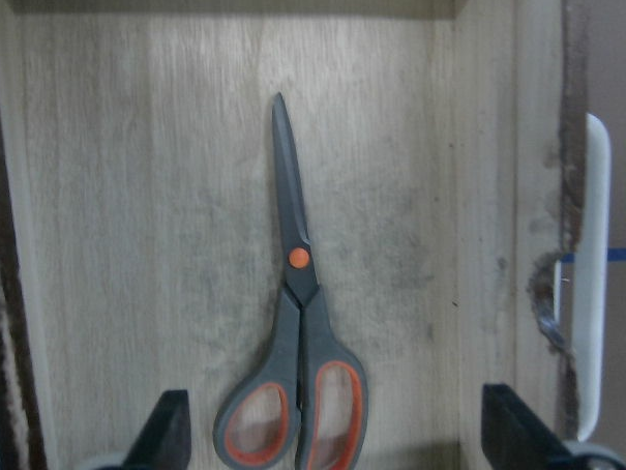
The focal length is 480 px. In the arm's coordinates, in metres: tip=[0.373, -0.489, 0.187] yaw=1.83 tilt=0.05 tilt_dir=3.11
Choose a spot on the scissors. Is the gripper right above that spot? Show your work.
Scissors: pixel (305, 358)
Where the gripper would land: (320, 330)
Gap right in the picture: about -0.008 m
Gap up in the picture: about -0.013 m
Picture right, in the arm's axes = (cos(yaw), sin(yaw)) = (cos(1.83), sin(1.83)) = (-0.256, 0.967)
Picture up, in the arm's axes = (-sin(yaw), cos(yaw)) = (-0.967, -0.256)
Move = gap right * picture right + gap up * picture up = -0.008 * (-0.256, 0.967) + (-0.013) * (-0.967, -0.256) = (0.015, -0.004) m
Goal = tip + move = (0.373, -0.489) + (0.015, -0.004) = (0.388, -0.493) m
Length of the move = sqrt(0.015^2 + (-0.004)^2) = 0.016 m
Lined up (within 0.02 m)? 0.016 < 0.02, so yes
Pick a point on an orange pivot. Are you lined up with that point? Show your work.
Orange pivot: pixel (298, 258)
Where the gripper would land: (320, 330)
Gap right in the picture: about -0.010 m
Gap up in the picture: about 0.037 m
Picture right, in the arm's axes = (cos(yaw), sin(yaw)) = (cos(1.83), sin(1.83)) = (-0.256, 0.967)
Picture up, in the arm's axes = (-sin(yaw), cos(yaw)) = (-0.967, -0.256)
Move = gap right * picture right + gap up * picture up = -0.010 * (-0.256, 0.967) + 0.037 * (-0.967, -0.256) = (-0.033, -0.019) m
Goal = tip + move = (0.373, -0.489) + (-0.033, -0.019) = (0.340, -0.508) m
Length of the move = sqrt((-0.033)^2 + (-0.019)^2) = 0.038 m
Lined up (within 0.02 m)? 0.038 >= 0.02, so no
